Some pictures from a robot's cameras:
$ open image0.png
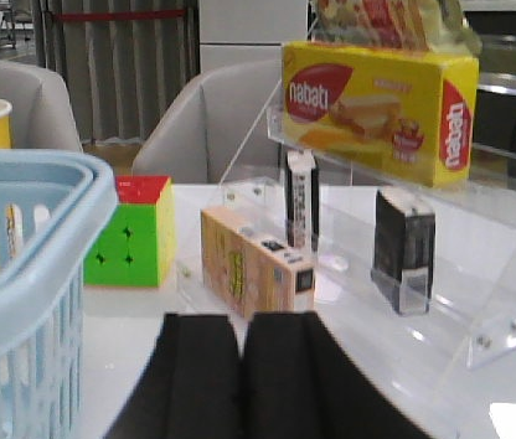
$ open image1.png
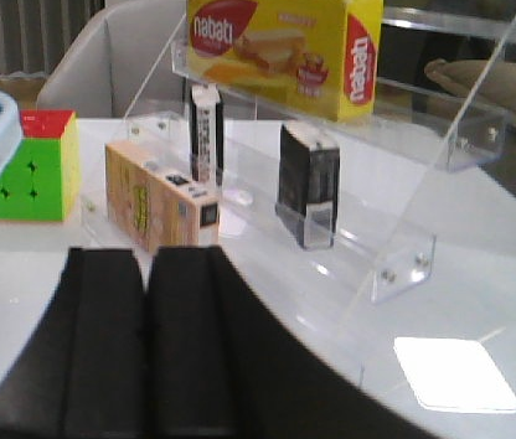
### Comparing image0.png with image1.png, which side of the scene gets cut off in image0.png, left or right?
Right.

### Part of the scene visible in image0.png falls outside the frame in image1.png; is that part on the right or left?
Left.

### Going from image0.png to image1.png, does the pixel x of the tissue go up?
No.

